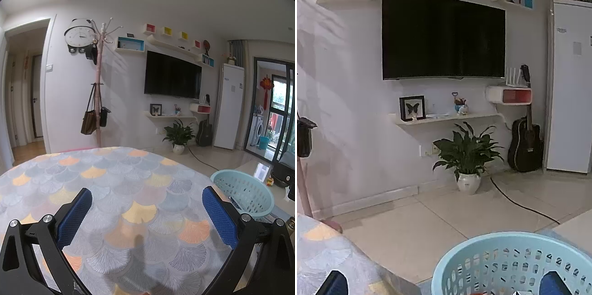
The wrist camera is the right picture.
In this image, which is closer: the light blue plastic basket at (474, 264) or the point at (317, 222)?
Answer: point at (317, 222)
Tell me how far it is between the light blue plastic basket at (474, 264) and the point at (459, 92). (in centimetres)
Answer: 185.6
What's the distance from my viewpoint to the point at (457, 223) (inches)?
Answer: 68.4
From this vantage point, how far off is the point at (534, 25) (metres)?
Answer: 2.458
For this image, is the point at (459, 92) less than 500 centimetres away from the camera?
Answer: Yes.
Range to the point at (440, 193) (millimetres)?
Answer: 2161
